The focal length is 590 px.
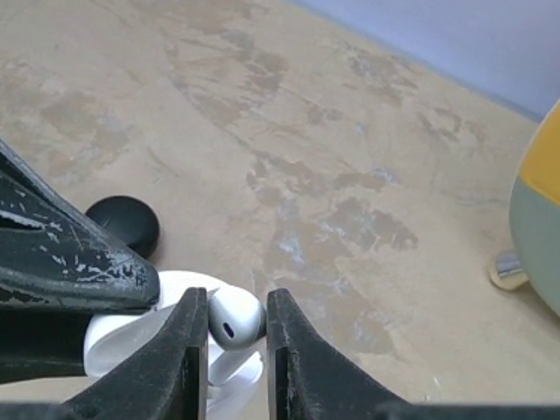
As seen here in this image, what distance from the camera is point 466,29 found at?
0.527m

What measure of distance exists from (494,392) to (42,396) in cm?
26.0

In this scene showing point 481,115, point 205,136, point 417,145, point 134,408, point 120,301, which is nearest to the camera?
point 134,408

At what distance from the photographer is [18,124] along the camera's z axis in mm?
414

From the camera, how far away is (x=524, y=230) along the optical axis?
34.2 centimetres

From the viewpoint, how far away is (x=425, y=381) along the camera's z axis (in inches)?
13.71

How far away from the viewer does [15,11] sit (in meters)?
0.489

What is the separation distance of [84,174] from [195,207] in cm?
8.0

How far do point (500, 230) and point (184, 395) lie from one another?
1.272ft

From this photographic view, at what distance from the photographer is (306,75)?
1.637ft

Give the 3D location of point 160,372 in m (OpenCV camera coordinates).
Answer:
(-0.019, 0.025, 0.089)

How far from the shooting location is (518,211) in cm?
33.8

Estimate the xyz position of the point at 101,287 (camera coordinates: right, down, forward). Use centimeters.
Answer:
(-4.4, 1.9, 14.2)

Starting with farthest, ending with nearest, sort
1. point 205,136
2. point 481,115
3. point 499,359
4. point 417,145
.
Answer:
1. point 481,115
2. point 417,145
3. point 205,136
4. point 499,359

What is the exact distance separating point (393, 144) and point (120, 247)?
344mm

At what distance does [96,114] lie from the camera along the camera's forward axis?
432 mm

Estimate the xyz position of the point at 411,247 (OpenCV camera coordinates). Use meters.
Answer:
(0.089, 0.026, 0.407)

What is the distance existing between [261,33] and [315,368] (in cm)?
46.8

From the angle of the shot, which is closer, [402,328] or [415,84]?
[402,328]

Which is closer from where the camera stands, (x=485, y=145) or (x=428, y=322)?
(x=428, y=322)

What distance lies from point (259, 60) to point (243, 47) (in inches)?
0.83

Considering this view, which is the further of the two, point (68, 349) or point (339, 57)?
point (339, 57)

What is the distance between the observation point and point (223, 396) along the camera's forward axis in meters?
0.164
